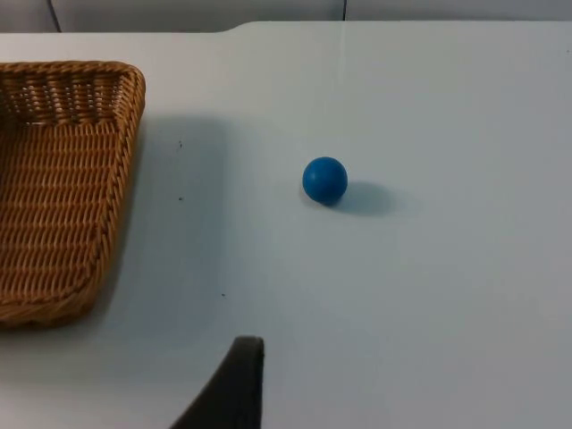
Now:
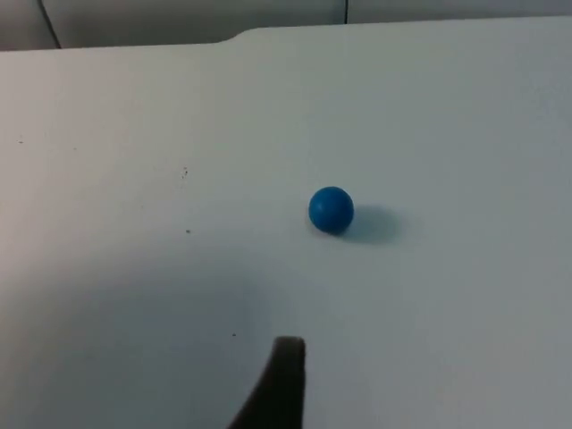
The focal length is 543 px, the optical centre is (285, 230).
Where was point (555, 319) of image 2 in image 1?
[547, 290]
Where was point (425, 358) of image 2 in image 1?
[416, 323]
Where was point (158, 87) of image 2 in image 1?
[157, 68]
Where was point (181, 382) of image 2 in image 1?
[166, 338]
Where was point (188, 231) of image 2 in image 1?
[180, 199]
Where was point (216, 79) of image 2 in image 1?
[215, 63]
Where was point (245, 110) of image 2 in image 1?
[242, 92]
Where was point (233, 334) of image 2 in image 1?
[222, 295]
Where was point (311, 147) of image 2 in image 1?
[306, 127]
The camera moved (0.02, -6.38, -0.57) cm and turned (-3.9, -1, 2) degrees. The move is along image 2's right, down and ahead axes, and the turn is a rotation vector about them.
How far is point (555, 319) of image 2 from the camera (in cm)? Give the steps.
In image 1: (547, 290)
Lens distortion: small
Without the rotation = (547, 290) rotated by (3.9, 1, -2) degrees = (559, 244)
Parallax in y = 244 - 319 = -75 px
Pixels from centre = 244 - 230 = 14 px
Depth = (focal length · move down - pixels from centre · move ahead) / parallax = (543 · (-6.38) - 14 · (-0.57)) / (-75) = (-3464.34 - (-7.98)) / (-75) = -3456.36 / (-75) = 46.1 cm
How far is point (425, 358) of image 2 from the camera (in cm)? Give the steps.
In image 1: (416, 323)
Lens distortion: small
Without the rotation = (416, 323) rotated by (3.9, 1, -2) degrees = (427, 281)
Parallax in y = 281 - 358 = -77 px
Pixels from centre = 281 - 230 = 51 px
Depth = (focal length · move down - pixels from centre · move ahead) / parallax = (543 · (-6.38) - 51 · (-0.57)) / (-77) = (-3464.34 - (-29.07)) / (-77) = -3435.27 / (-77) = 44.6 cm
